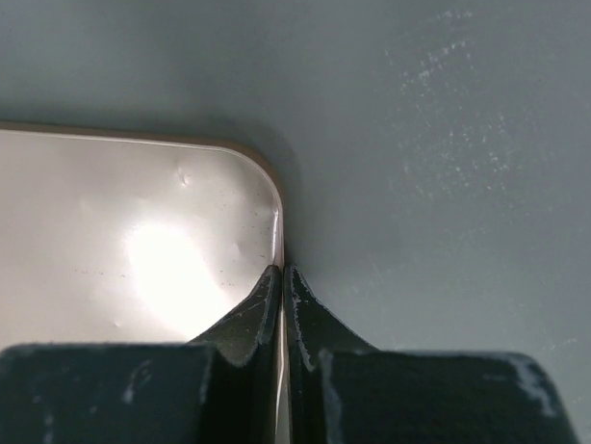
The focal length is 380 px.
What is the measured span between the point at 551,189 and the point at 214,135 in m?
0.120

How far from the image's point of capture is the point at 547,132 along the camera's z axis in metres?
0.124

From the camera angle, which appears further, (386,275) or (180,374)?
(386,275)

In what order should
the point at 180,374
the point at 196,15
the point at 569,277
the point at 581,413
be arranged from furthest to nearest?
1. the point at 581,413
2. the point at 569,277
3. the point at 196,15
4. the point at 180,374

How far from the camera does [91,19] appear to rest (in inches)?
4.72

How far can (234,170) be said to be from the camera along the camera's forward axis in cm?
13.3

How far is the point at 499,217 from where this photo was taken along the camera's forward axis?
13.7cm

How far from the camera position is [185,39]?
120 mm

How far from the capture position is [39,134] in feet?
0.445

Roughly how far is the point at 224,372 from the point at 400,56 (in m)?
0.113

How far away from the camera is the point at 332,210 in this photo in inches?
5.52

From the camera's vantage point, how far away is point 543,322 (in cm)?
15.3

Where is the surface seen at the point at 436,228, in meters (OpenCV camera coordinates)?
(0.052, 0.003, 0.140)

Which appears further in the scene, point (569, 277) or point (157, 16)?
point (569, 277)

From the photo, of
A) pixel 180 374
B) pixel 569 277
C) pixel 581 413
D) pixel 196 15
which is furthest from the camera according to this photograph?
pixel 581 413

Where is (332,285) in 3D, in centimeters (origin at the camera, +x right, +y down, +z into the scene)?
(1.5, 2.6, 15.3)

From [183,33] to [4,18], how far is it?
0.196 ft

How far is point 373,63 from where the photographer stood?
0.119 m

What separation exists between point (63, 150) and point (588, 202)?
0.190 meters

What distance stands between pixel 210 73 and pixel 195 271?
7.6 centimetres

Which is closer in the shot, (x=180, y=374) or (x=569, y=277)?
(x=180, y=374)

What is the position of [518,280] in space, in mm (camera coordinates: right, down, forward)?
(87, 23, 147)

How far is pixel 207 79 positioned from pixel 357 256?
0.276ft
